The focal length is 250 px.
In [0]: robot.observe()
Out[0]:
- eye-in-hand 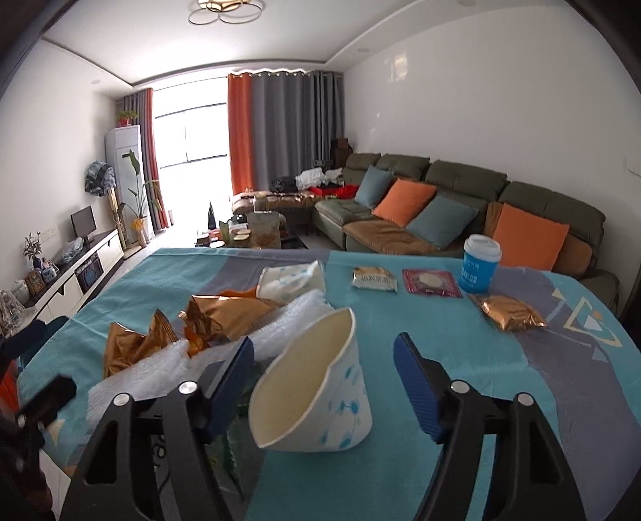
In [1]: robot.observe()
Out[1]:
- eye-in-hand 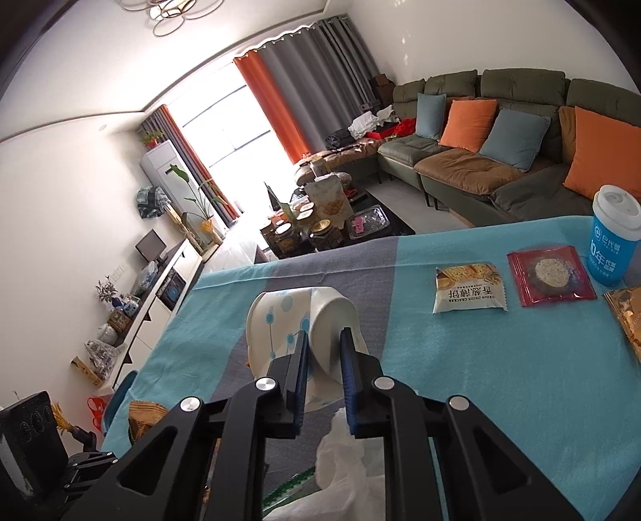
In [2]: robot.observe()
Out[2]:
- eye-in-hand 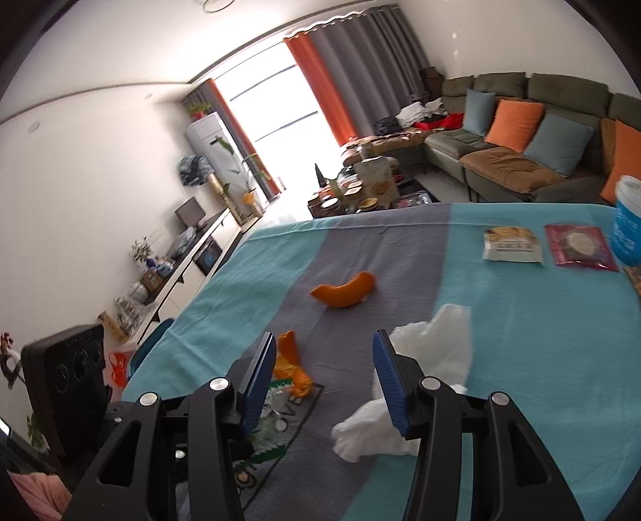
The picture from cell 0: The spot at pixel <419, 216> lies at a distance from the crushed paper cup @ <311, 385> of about 169.0 centimeters.
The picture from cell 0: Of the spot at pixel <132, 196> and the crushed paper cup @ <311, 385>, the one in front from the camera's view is the crushed paper cup @ <311, 385>.
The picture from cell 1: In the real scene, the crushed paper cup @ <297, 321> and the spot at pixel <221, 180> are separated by 398.7 centimeters, point to point.
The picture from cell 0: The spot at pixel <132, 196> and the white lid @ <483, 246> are 364.0 centimeters apart.
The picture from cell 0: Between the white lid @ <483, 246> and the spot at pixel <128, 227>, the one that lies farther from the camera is the spot at pixel <128, 227>.
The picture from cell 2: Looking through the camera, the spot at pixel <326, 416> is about 15.1 centimeters away.
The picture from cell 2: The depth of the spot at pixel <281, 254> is 35.6 centimeters.
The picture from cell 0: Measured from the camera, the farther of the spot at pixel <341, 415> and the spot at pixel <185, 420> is the spot at pixel <341, 415>.
